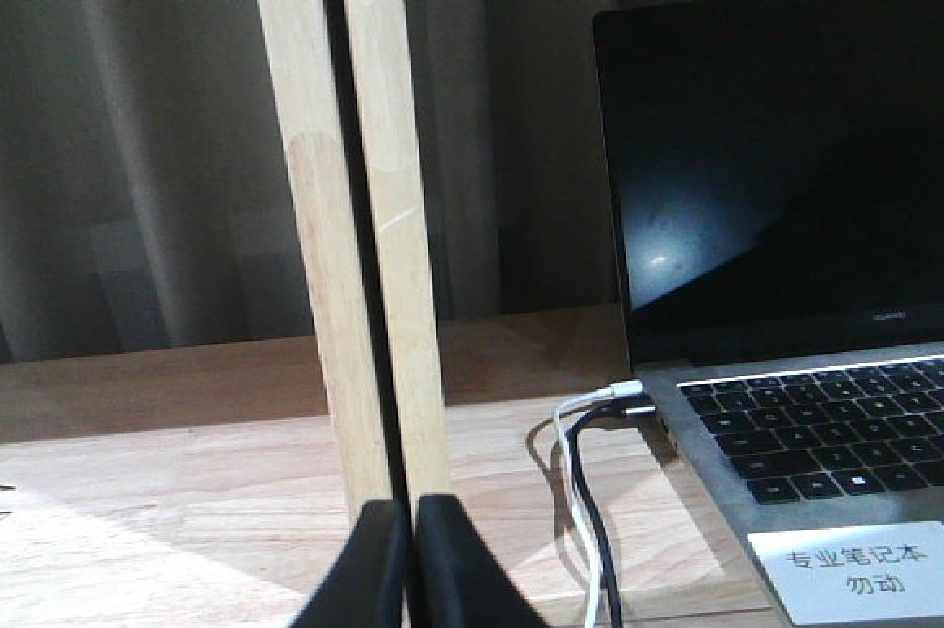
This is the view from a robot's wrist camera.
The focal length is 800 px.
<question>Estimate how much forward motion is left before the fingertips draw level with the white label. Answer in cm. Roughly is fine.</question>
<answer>16</answer>
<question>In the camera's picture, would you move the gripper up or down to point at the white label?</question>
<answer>down</answer>
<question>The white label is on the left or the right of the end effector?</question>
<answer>right</answer>
